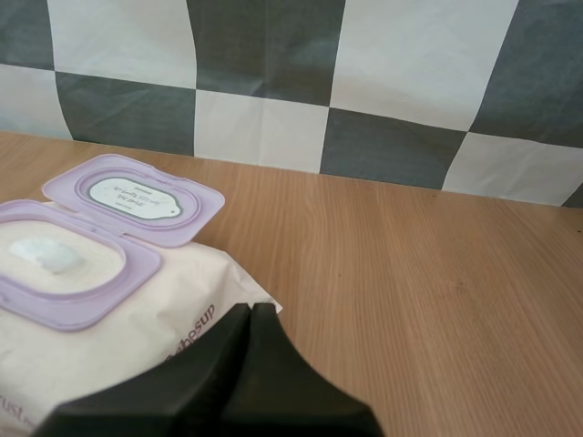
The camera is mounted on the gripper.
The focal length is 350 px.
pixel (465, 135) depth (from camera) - 15.6 in
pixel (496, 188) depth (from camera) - 17.2 in
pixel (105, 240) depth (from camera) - 7.7 in
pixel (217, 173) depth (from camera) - 16.3 in
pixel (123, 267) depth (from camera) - 7.2 in
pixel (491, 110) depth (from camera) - 14.8 in
